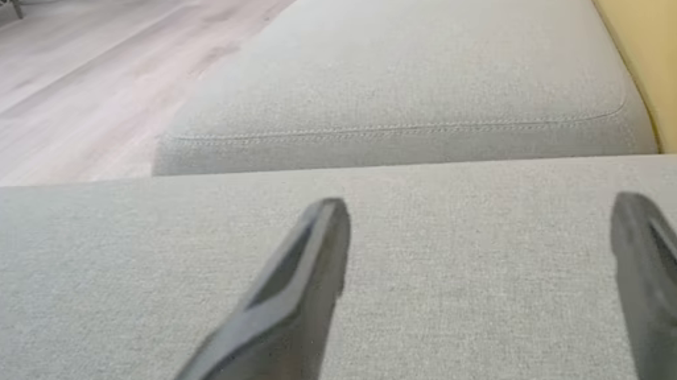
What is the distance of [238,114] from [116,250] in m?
0.32

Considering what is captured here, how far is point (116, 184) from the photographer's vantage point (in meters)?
0.58

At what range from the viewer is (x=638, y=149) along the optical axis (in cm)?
63.7

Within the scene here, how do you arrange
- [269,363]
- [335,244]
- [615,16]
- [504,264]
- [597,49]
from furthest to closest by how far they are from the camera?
1. [615,16]
2. [597,49]
3. [504,264]
4. [335,244]
5. [269,363]

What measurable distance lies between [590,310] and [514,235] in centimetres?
8.1

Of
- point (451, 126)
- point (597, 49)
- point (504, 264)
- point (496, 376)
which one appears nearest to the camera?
point (496, 376)

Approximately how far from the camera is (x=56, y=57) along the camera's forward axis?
249.0 centimetres

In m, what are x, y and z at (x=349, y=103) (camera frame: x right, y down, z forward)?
(0.012, -0.094, 0.716)

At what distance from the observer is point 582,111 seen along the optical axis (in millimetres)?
644

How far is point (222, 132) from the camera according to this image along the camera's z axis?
0.73 meters

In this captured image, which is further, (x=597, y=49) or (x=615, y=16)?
(x=615, y=16)

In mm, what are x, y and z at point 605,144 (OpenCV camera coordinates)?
(273, -47, 634)

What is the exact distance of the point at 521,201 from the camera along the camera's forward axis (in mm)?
419

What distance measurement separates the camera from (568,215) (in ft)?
1.29

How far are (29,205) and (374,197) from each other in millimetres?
285

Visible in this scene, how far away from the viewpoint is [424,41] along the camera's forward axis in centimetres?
80.4

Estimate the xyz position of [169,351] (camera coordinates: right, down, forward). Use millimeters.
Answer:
(-83, 81, 354)

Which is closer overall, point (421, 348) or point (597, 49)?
point (421, 348)

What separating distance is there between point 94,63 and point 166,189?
6.355ft

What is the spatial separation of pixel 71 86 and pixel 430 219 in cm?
194.7

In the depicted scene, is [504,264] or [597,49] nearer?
[504,264]

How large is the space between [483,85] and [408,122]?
0.310 ft

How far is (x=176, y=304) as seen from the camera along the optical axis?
38.8 centimetres
